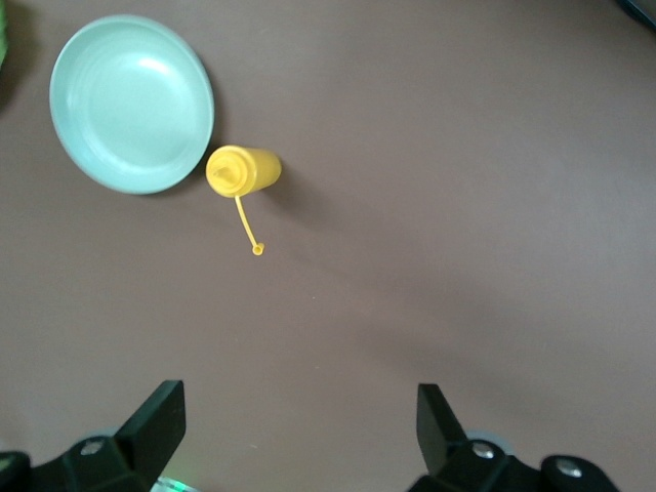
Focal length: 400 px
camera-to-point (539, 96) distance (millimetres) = 464
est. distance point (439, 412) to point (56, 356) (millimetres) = 651
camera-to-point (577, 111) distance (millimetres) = 465
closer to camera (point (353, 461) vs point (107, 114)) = point (107, 114)
